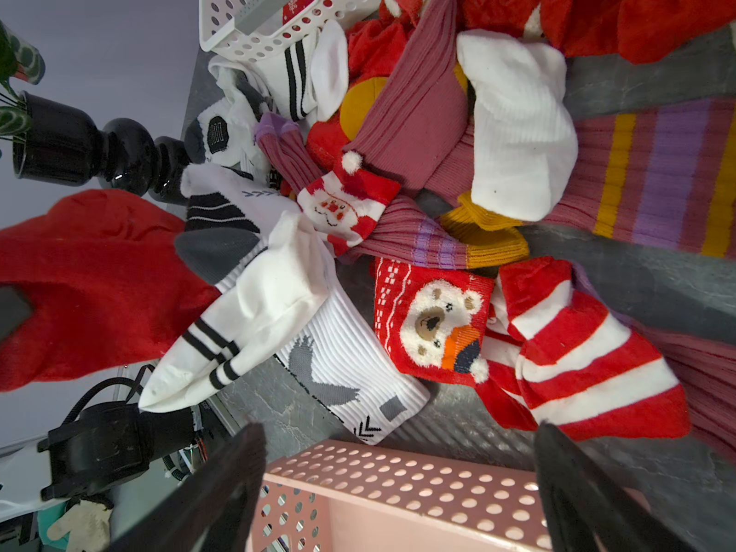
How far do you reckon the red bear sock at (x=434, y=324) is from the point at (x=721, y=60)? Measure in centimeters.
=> 21.5
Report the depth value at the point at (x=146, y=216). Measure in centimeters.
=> 23.4
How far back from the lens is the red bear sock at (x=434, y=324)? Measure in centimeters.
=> 21.7
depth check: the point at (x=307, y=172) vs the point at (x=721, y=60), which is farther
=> point at (x=307, y=172)
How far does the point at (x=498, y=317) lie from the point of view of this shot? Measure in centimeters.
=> 20.7
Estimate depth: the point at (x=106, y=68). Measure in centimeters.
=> 51.2
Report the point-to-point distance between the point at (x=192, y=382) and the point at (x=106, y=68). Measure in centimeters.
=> 56.0
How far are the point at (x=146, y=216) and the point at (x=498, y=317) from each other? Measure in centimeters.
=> 25.7
